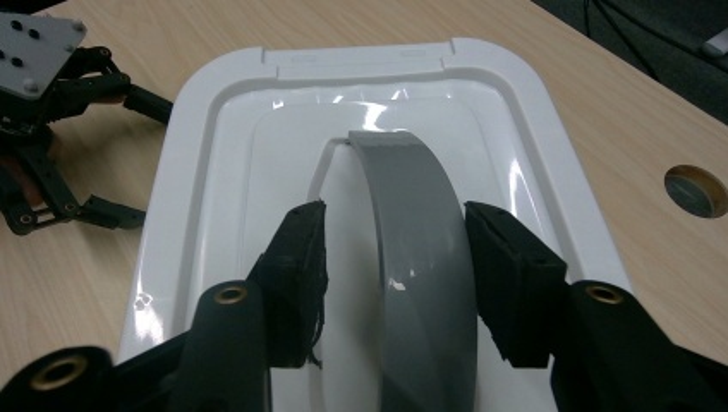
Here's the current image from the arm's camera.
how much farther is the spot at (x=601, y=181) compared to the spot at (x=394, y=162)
0.202 m

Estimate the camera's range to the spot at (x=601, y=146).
0.317 m

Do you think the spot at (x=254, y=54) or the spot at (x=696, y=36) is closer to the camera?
the spot at (x=254, y=54)

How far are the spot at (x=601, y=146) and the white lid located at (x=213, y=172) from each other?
0.314 m

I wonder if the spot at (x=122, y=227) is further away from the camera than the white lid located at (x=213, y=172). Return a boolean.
true

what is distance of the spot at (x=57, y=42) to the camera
0.205 m

